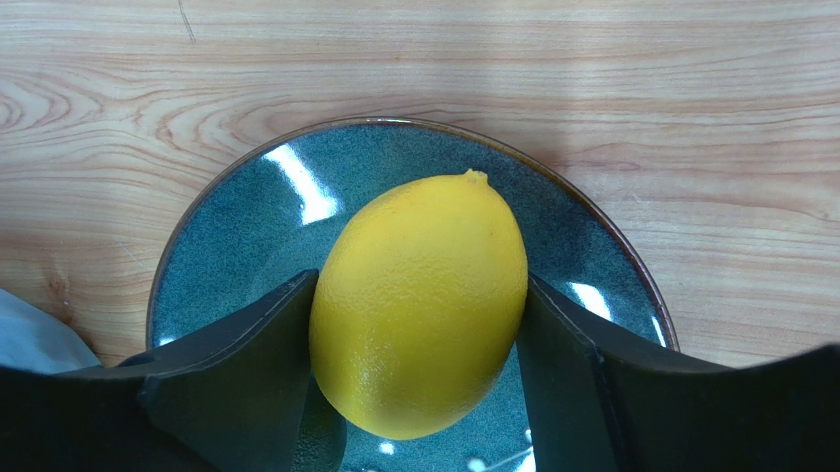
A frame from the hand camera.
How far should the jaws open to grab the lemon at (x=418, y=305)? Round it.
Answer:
Best guess: 0.06 meters.
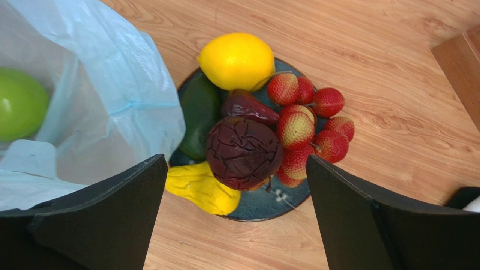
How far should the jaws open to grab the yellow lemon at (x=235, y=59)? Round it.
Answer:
Best guess: 0.08 meters.
